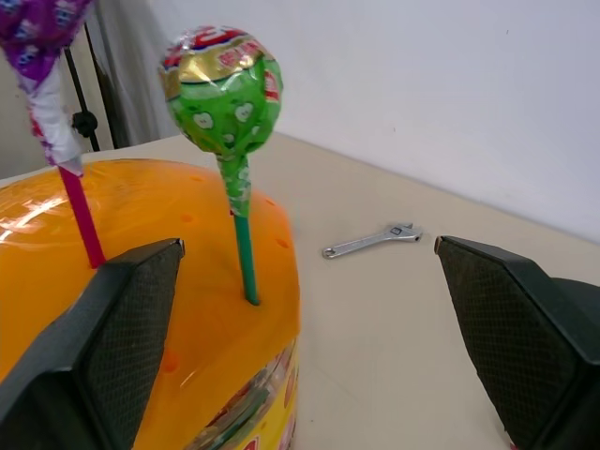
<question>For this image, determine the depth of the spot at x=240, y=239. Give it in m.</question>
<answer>0.109 m</answer>
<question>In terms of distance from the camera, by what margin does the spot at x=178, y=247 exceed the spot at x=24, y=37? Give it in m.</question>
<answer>0.029 m</answer>
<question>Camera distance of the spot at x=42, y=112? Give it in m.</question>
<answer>0.075 m</answer>
